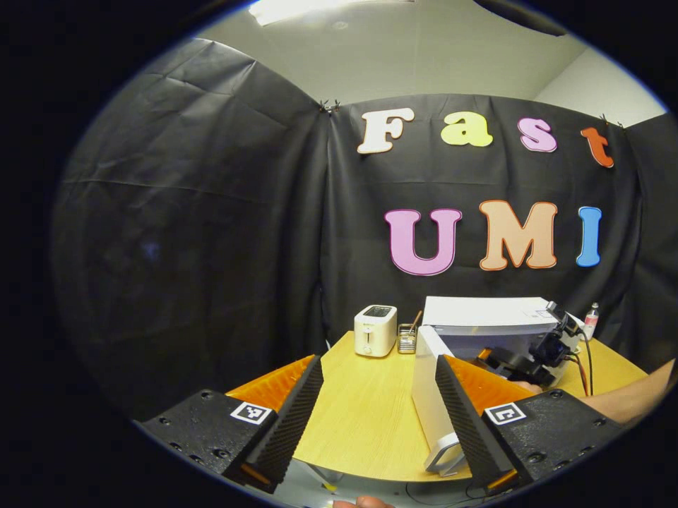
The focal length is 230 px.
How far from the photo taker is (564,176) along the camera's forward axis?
52.1cm

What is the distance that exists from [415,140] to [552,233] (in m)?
0.73

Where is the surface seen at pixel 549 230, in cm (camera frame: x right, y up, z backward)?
(79.7, 11.3, -58.6)

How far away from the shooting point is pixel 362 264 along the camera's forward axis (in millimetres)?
943

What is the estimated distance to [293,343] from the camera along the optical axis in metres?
0.81

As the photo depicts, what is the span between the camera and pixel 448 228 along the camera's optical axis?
778mm

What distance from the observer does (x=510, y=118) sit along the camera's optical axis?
606 mm

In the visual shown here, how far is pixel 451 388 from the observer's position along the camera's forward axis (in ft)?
0.31

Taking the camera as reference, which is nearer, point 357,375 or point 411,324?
point 357,375

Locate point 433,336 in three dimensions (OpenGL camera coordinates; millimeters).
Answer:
(168, -174, -364)

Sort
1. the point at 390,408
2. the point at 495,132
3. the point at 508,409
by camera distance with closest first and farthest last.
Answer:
1. the point at 508,409
2. the point at 390,408
3. the point at 495,132

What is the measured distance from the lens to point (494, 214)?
0.69 m

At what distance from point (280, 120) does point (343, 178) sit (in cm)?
41.8

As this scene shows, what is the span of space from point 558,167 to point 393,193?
0.77 metres

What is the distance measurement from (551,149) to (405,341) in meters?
1.11

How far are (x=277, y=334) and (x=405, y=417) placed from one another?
1.757ft

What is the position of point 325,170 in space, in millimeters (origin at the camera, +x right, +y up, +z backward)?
(-78, 444, -999)

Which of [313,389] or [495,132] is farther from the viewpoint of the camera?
[495,132]

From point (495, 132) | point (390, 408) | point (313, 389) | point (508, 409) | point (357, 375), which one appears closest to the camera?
point (508, 409)

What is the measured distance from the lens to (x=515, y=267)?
2.168 feet

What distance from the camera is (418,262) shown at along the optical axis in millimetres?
841

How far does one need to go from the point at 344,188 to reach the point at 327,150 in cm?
25.6
